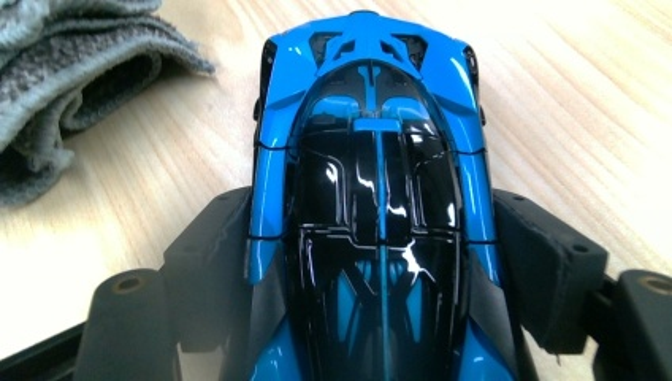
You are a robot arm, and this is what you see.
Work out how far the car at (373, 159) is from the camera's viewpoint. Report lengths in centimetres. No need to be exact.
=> 8
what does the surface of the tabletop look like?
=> it has a pale wood grain running across it.
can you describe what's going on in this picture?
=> a shiny blue and black toy car sits between the two dark jaws of a gripper, seen from above. the surface underneath is light wood, and a crumpled grey cloth lies off in the top left corner.
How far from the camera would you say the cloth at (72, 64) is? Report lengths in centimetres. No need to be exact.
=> 9
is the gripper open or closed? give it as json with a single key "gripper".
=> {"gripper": "open"}
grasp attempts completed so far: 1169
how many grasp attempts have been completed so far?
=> 1169 grasp attempts have been completed so far.
